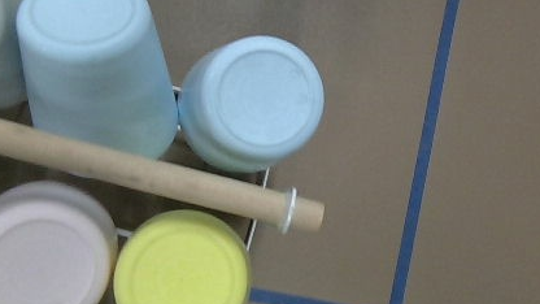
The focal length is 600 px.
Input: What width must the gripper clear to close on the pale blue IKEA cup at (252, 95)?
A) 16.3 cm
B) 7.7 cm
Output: B) 7.7 cm
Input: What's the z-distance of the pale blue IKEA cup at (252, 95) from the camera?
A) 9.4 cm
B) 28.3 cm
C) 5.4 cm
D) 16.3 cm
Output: B) 28.3 cm
